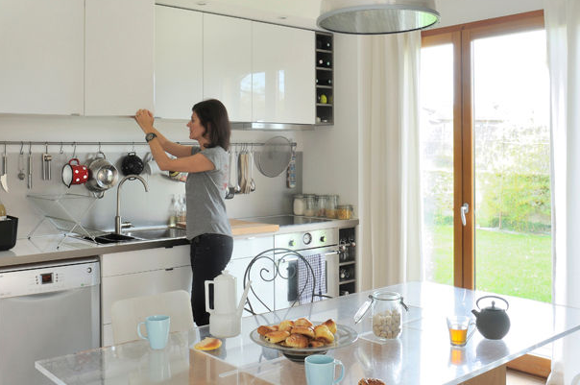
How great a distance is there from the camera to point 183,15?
152 inches

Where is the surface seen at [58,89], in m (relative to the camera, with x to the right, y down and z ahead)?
(-1.24, -0.55, 3.37)

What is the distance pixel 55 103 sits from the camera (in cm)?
336

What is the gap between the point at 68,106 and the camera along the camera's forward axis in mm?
3413

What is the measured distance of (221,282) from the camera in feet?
6.78

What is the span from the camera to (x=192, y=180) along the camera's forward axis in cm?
339

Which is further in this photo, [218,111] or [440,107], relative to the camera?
[440,107]

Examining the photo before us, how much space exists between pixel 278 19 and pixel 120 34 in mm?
1170

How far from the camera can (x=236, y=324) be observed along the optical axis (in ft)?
6.91

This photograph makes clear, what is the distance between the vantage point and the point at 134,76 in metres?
3.58

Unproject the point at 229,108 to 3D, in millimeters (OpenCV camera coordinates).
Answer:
(-397, -549, 4129)

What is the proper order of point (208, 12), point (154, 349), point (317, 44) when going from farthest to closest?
point (317, 44), point (208, 12), point (154, 349)

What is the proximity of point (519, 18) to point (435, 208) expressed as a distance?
132cm

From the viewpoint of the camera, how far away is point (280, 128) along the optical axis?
4.55 meters

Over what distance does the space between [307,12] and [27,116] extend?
1916mm

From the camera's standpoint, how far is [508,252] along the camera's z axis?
13.5ft

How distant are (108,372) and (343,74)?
329 centimetres

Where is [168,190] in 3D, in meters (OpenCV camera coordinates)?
(-0.80, -0.01, 4.17)

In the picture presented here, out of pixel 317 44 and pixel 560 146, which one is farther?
pixel 317 44

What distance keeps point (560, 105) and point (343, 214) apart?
1.62 m

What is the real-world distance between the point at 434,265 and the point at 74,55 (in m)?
2.69

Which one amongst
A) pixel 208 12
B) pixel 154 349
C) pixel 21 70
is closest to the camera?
pixel 154 349
